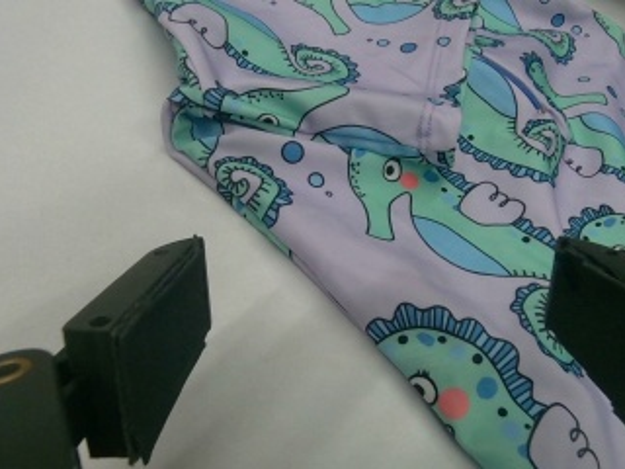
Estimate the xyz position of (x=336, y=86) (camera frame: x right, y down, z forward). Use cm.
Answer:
(1.0, -5.6, 16.2)

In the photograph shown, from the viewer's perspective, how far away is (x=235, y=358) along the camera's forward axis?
12.0 cm

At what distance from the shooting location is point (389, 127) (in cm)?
16.1

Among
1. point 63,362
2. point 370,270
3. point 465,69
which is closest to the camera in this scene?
point 63,362

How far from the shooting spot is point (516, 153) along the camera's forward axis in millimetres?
172

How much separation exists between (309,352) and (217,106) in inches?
3.57

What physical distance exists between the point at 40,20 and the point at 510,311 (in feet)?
0.732

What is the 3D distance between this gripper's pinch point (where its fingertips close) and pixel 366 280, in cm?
2.0

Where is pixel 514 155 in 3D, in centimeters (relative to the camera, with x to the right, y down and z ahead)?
(8.4, -3.3, 17.2)

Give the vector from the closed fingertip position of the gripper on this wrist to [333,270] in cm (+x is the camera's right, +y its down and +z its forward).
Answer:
(-0.8, 0.4, 2.3)

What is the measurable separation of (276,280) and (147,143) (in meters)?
0.073

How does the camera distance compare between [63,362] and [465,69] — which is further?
[465,69]

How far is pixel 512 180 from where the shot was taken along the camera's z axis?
165mm

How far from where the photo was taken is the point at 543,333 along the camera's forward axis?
0.125 meters

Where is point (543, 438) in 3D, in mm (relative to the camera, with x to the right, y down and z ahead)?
(63, 55, 111)

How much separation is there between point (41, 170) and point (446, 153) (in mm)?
144

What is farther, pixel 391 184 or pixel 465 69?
pixel 465 69

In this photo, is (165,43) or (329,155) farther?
(165,43)

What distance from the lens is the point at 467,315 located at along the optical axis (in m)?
0.125

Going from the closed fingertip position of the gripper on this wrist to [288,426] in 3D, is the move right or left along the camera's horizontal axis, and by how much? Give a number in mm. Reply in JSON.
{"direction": "left", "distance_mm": 21}

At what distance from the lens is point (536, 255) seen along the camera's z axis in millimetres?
145

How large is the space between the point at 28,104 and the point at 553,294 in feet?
0.604

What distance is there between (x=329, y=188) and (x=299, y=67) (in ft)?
0.207

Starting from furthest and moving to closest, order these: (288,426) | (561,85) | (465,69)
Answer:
(561,85) → (465,69) → (288,426)

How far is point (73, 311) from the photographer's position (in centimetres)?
12.1

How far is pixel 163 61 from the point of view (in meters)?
0.187

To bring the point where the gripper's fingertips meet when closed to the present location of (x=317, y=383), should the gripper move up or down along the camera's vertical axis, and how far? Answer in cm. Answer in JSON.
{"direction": "down", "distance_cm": 3.5}
